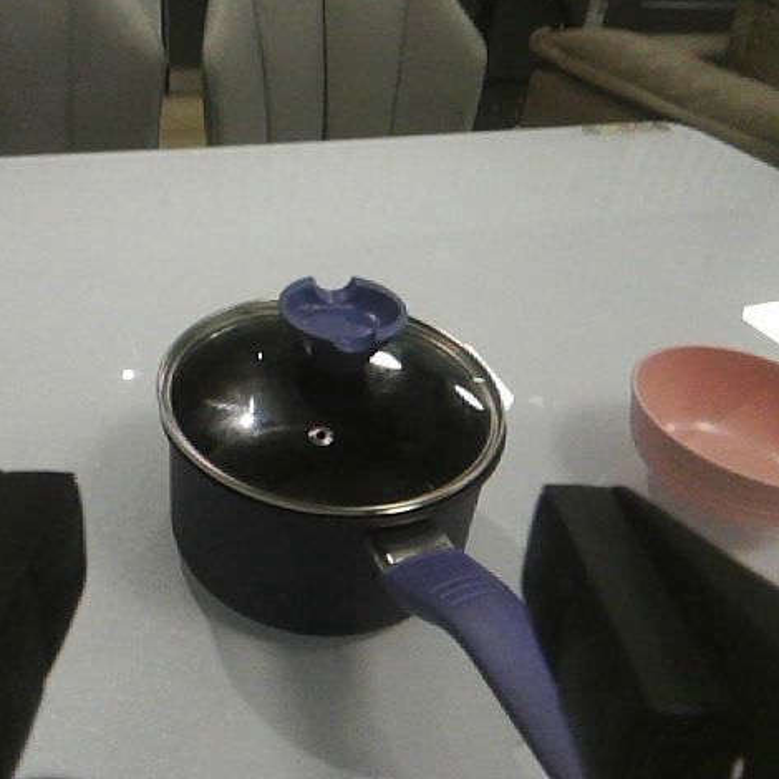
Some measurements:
Q1. From where this photo was taken, how far away is the pink bowl?
A1. Around 0.528 m.

Q2. Longest side of the lid — how long?
A2. I'd guess 0.165 m.

Q3. distance camera the lid
A3. 0.418 m, roughly.

